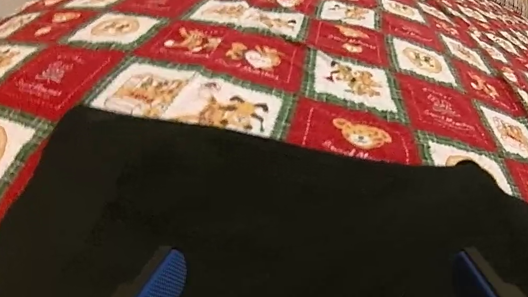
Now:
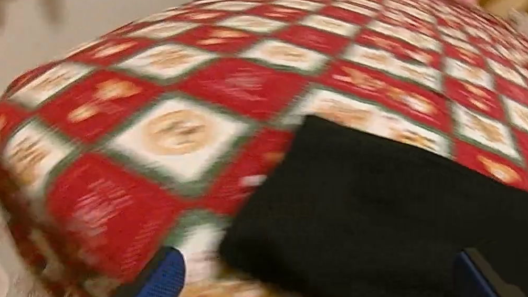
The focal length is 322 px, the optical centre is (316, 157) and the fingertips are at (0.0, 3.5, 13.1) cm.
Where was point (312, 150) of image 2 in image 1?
[59, 157]
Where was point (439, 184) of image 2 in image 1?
[244, 182]
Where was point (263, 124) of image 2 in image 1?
[53, 124]
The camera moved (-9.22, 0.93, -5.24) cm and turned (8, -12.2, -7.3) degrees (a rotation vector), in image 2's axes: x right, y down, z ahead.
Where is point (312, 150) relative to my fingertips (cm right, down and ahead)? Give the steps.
Match in image 1: (59, 157)
Lens distortion: too large to triangulate
Estimated depth ~ 19.8 cm
Right of the camera = (x - centre x) * depth / focal length = (312 - 316) * 19.8 / 322 = -0.2 cm
Down from the camera = (y - centre y) * depth / focal length = (150 - 157) * 19.8 / 322 = -0.4 cm
From the fingertips = (right, down, depth) - fingertips = (-0.2, -0.4, 19.8) - (0.0, 3.5, 13.1) = (-0.2, -3.9, 6.7) cm
Is that point where the fingertips would close? no
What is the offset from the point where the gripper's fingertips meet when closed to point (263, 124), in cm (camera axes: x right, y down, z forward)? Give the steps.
Match in image 1: (53, 124)
Lens distortion: too large to triangulate
Estimated depth ~ 25.2 cm
Right of the camera = (x - centre x) * depth / focal length = (263 - 316) * 25.2 / 322 = -4.1 cm
Down from the camera = (y - centre y) * depth / focal length = (124 - 157) * 25.2 / 322 = -2.6 cm
From the fingertips = (right, down, depth) - fingertips = (-4.1, -2.6, 25.2) - (0.0, 3.5, 13.1) = (-4.1, -6.1, 12.1) cm
Is that point where the fingertips would close? no
